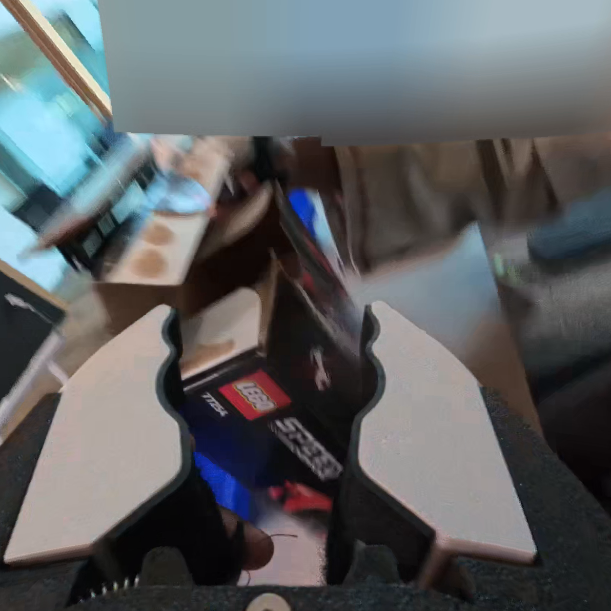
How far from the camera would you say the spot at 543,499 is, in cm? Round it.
The camera is 7 centimetres from the spot at 543,499.

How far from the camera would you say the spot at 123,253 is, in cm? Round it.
The camera is 15 centimetres from the spot at 123,253.

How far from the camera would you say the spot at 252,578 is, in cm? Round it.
The camera is 36 centimetres from the spot at 252,578.

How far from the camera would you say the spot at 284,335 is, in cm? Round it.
The camera is 16 centimetres from the spot at 284,335.

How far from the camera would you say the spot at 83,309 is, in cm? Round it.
The camera is 382 centimetres from the spot at 83,309.

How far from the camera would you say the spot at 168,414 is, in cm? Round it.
The camera is 8 centimetres from the spot at 168,414.

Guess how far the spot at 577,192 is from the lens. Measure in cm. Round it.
The camera is 41 centimetres from the spot at 577,192.

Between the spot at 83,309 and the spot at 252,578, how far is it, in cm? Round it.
Around 407 centimetres.

